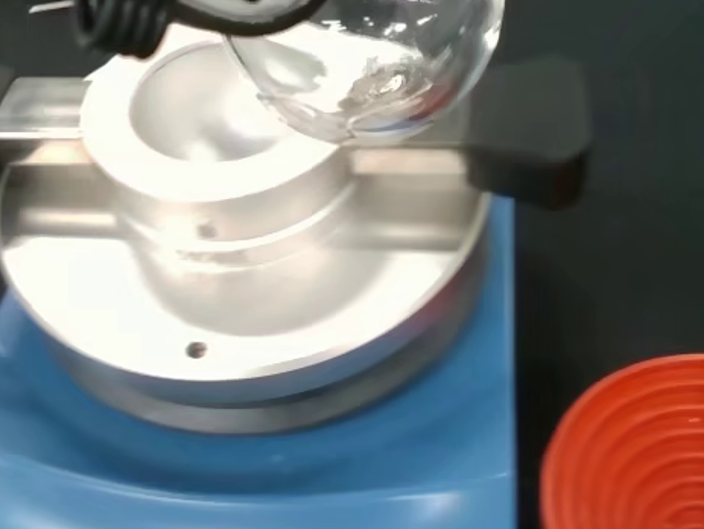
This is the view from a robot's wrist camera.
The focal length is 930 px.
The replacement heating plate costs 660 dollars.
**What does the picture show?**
A silver metal fixture sits on a blue base, with a clear glass object above it and a ribbed red item to the right on a dark surface.

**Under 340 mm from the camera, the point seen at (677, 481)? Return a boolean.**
true

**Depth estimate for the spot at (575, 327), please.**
338 mm

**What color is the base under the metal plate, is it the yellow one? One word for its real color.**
Blue

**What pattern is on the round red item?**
Concentric circular ridges

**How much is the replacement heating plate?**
The replacement heating plate costs 660 dollars.

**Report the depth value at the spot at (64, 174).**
264 mm

